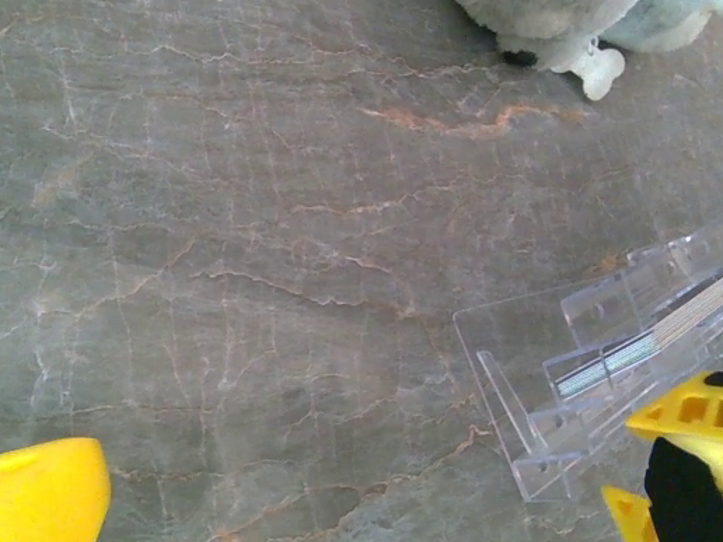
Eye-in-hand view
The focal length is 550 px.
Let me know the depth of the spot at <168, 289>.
212 millimeters
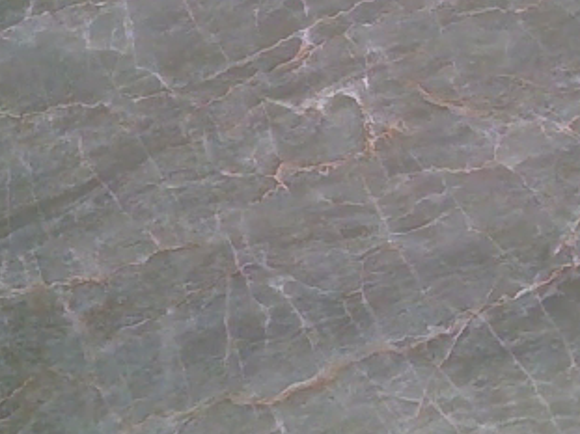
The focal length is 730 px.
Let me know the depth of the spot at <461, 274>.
208 millimeters
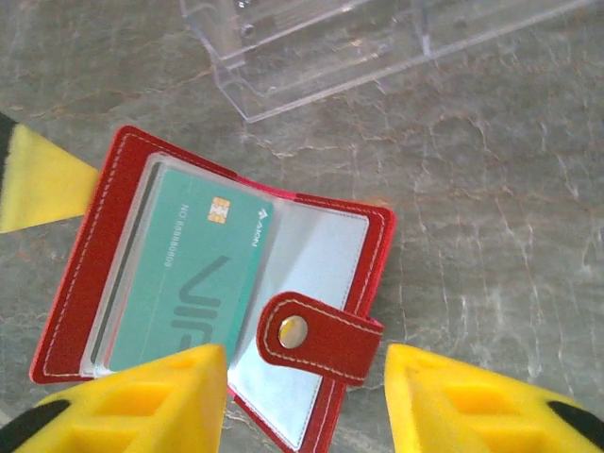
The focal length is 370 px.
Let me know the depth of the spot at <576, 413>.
60 millimeters
